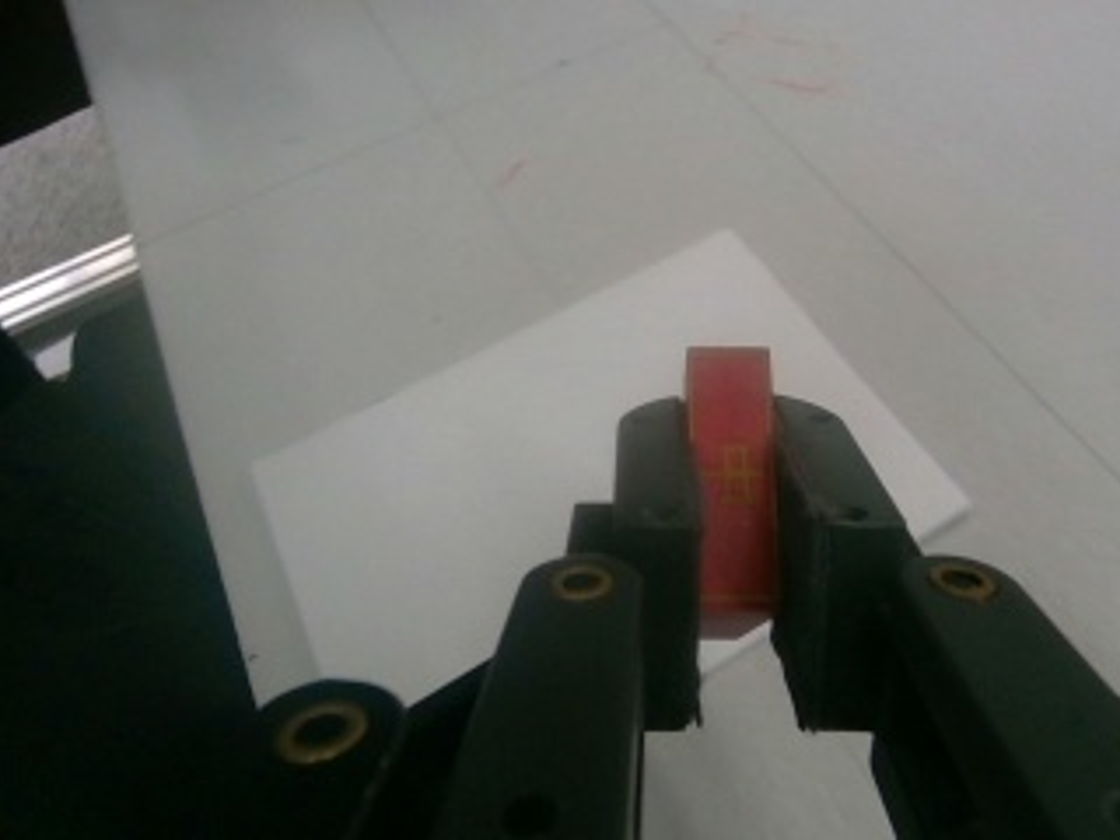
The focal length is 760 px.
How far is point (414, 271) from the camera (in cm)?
22.9
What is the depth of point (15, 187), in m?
1.099
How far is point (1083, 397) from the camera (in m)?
0.192
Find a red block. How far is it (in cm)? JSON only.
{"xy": [729, 481], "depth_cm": 9.3}
